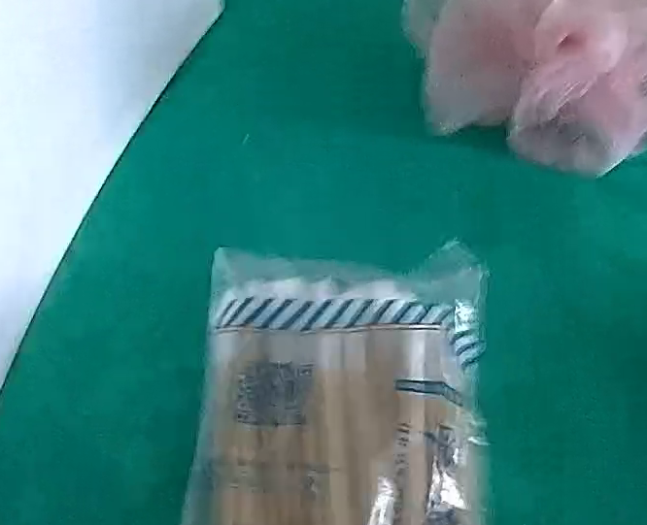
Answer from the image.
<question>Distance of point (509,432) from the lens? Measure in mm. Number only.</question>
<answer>129</answer>
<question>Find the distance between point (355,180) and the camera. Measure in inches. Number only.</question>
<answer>7.6</answer>
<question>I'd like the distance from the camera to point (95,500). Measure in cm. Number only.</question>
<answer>12.6</answer>
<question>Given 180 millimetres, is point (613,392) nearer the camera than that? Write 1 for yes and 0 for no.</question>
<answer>1</answer>
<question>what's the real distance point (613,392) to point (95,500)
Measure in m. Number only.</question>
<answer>0.131</answer>
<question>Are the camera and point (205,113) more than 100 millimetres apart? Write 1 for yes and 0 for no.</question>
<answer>1</answer>
